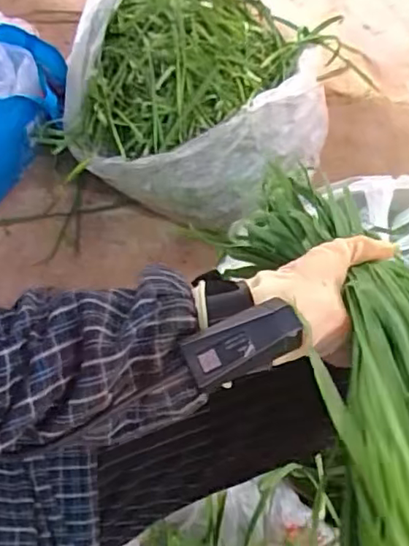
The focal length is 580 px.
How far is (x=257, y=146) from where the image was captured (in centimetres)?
100.2

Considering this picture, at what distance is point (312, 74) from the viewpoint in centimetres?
109.3

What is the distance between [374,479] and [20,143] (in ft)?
2.867

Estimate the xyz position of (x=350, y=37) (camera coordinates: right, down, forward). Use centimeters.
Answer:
(31.5, -51.2, 132.7)

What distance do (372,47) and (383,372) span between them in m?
1.159

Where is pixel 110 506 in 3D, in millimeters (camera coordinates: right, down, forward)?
(-74, 184, 444)

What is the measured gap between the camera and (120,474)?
1.459 feet

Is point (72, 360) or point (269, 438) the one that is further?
point (269, 438)

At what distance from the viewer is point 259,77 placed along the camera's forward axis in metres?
1.048

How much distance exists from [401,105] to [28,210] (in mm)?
771

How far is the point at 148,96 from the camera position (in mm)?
963

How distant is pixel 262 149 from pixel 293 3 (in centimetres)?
55.1

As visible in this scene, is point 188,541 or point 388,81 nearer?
point 188,541

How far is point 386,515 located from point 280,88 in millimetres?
807

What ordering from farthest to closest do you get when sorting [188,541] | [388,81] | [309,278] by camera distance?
[388,81], [188,541], [309,278]

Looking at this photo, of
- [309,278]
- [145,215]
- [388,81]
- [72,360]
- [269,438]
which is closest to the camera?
[72,360]

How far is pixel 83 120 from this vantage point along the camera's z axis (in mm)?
966

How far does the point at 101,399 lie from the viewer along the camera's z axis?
0.334m

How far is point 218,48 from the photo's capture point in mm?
992

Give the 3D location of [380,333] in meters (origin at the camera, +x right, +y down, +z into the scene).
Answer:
(0.110, 0.039, 0.375)

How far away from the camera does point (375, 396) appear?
1.125ft

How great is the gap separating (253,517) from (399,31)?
1.135 meters

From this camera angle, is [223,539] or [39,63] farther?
[39,63]
